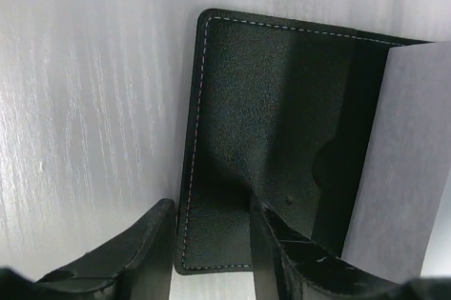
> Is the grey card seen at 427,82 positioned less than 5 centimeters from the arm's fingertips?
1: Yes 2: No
2
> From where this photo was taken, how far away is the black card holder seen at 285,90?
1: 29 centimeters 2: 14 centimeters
2
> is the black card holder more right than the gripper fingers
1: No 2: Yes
2
